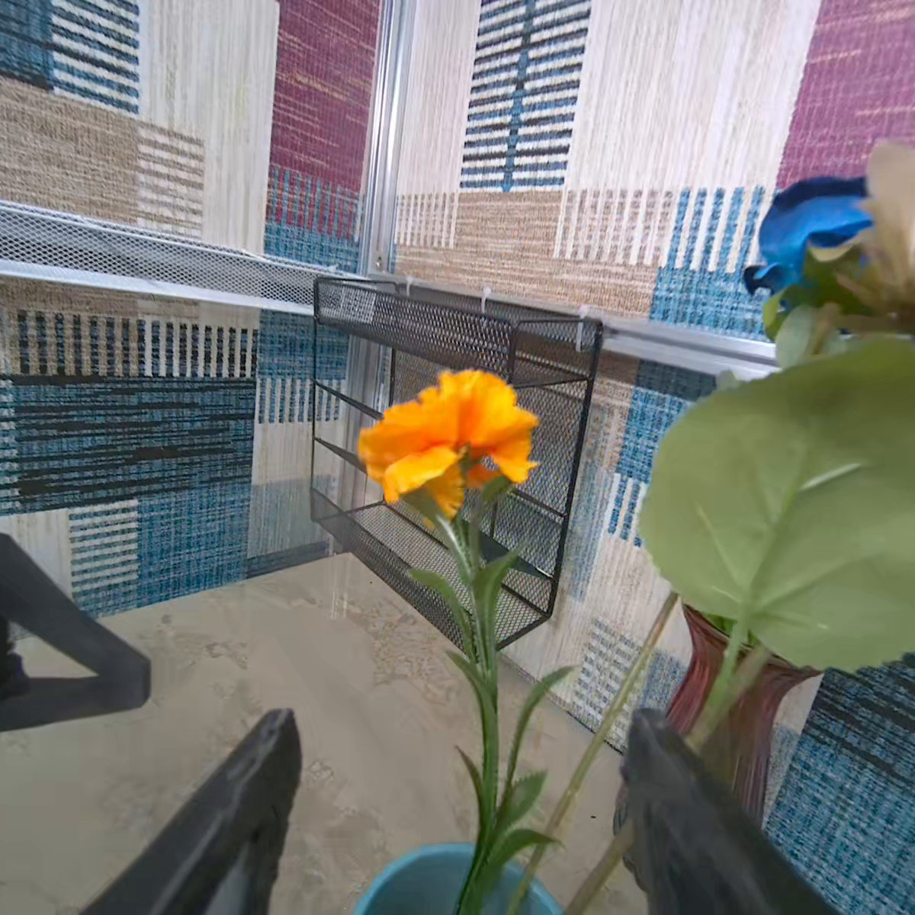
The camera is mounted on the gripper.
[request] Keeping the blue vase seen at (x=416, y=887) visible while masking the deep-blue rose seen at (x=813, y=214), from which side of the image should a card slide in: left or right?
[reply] right
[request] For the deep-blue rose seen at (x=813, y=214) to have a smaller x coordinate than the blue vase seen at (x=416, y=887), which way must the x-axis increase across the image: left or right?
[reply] left
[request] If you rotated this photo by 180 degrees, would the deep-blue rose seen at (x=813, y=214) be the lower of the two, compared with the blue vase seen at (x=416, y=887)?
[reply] yes
